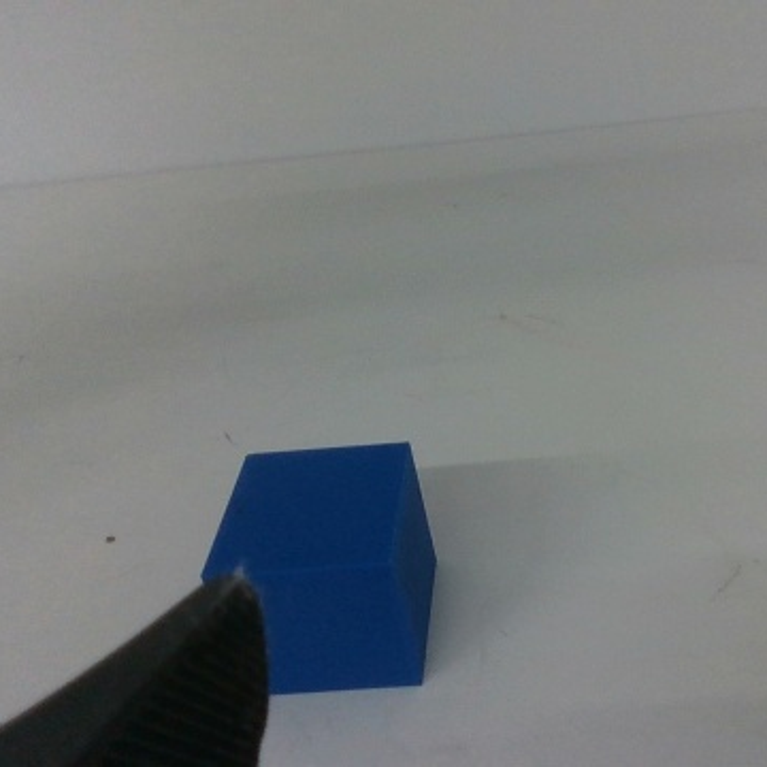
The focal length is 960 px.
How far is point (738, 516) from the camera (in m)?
0.317
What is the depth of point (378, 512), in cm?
26.3
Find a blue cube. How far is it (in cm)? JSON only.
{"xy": [324, 533], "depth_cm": 25.9}
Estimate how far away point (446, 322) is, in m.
0.445
